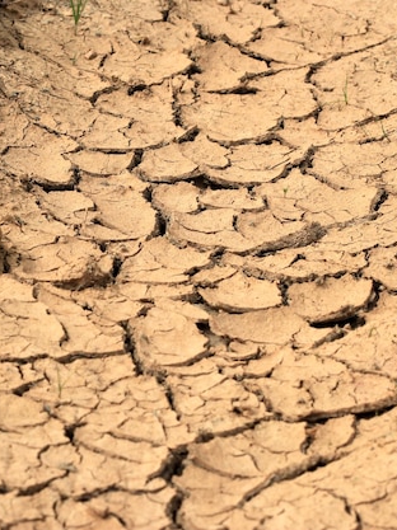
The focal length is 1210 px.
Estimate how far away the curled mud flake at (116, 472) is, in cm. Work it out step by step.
Endpoints: (68, 472), (164, 481)
Real span ~ 24.3 cm
Span in the image = sqrt((164 - 68)**2 + (481 - 472)**2) = 96 px
Distance from the camera = focal length * real span / span in the image = 1210 * 24.3 / 96 = 306.3 cm
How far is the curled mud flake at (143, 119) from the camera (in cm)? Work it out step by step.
Endpoints: (101, 110), (171, 92)
Real span ~ 27.5 cm
Span in the image = sqrt((171 - 101)**2 + (110 - 92)**2) = 72 px
Distance from the camera = focal length * real span / span in the image = 1210 * 27.5 / 72 = 462.2 cm
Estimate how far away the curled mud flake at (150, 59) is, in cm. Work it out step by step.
Endpoints: (107, 54), (182, 72)
Real span ~ 31.2 cm
Span in the image = sqrt((182 - 107)**2 + (72 - 54)**2) = 77 px
Distance from the camera = focal length * real span / span in the image = 1210 * 31.2 / 77 = 490.3 cm
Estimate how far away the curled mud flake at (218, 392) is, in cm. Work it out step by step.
Endpoints: (182, 419), (255, 393)
Real span ~ 21.4 cm
Span in the image = sqrt((255 - 182)**2 + (419 - 393)**2) = 77 px
Distance from the camera = focal length * real span / span in the image = 1210 * 21.4 / 77 = 336.3 cm
